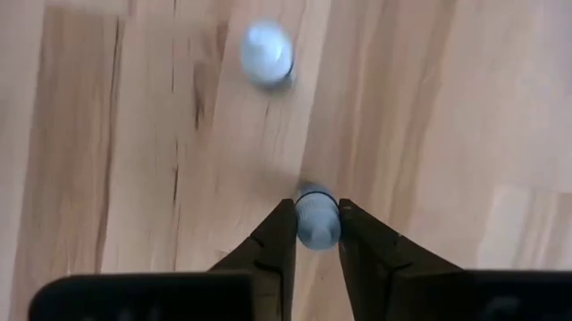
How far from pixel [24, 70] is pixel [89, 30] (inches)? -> 1.5
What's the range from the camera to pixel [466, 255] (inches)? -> 5.4
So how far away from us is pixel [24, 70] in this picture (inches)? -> 5.4
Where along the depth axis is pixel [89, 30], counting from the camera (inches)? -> 5.3
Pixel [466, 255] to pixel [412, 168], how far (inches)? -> 1.9
